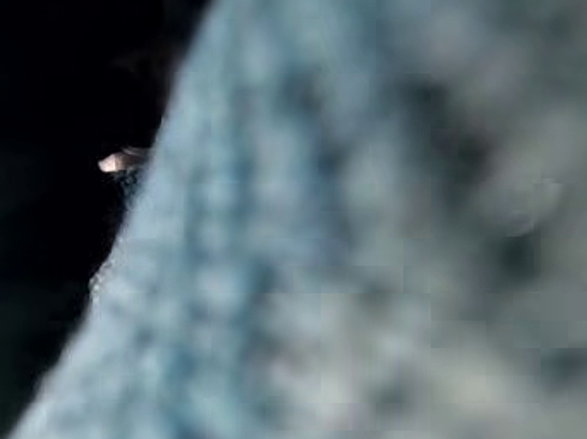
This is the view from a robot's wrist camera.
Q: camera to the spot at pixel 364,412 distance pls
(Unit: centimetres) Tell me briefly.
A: The spot at pixel 364,412 sits 6.0 cm from the camera.
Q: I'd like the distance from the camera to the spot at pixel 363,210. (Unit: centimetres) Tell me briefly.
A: The z-distance from the camera to the spot at pixel 363,210 is 6.6 cm.
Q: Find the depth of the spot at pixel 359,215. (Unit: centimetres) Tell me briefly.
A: The estimated depth of the spot at pixel 359,215 from the camera is 6.6 cm.
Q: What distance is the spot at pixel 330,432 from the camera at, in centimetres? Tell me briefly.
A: The distance from the camera to the spot at pixel 330,432 is 6.1 cm.
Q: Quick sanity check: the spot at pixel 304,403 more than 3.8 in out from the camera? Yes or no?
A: no
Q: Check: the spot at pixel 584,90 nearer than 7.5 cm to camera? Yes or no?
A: yes
